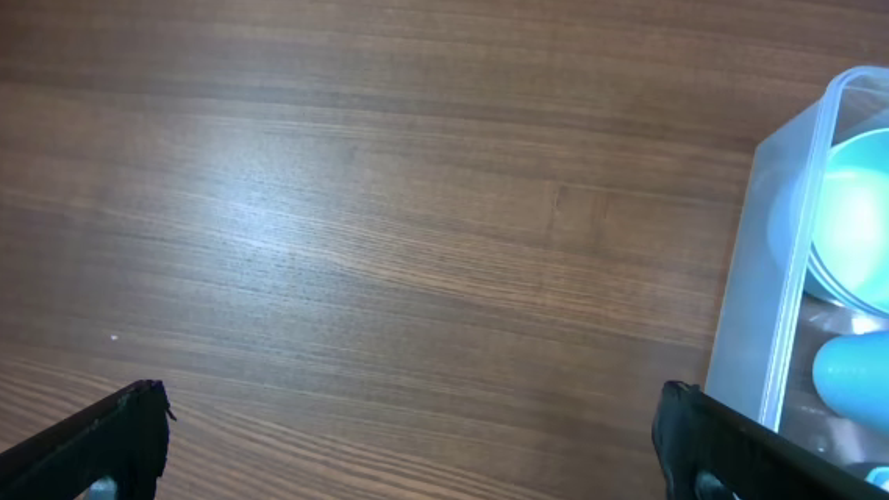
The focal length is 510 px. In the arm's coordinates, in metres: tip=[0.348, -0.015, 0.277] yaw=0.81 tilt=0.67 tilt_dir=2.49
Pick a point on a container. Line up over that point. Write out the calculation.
Container: at (760, 303)
Spot straight below the gripper: (446, 354)
Offset right in the image ~ 0.197 m
Offset up in the image ~ 0.033 m
Image right, in the arm's axes = (cos(yaw), sin(yaw)) = (cos(0.81), sin(0.81)) = (0.689, 0.724)
Image up, in the arm's axes = (-sin(yaw), cos(yaw)) = (-0.724, 0.689)
Move = offset right * image right + offset up * image up = 0.197 * (0.689, 0.724) + 0.033 * (-0.724, 0.689) = (0.112, 0.165) m
Goal = tip + move = (0.348, -0.015) + (0.112, 0.165) = (0.460, 0.150) m
Length of the move = sqrt(0.112**2 + 0.165**2) = 0.199 m
Lined up already (within 0.02 m)? 0.199 >= 0.02, so no
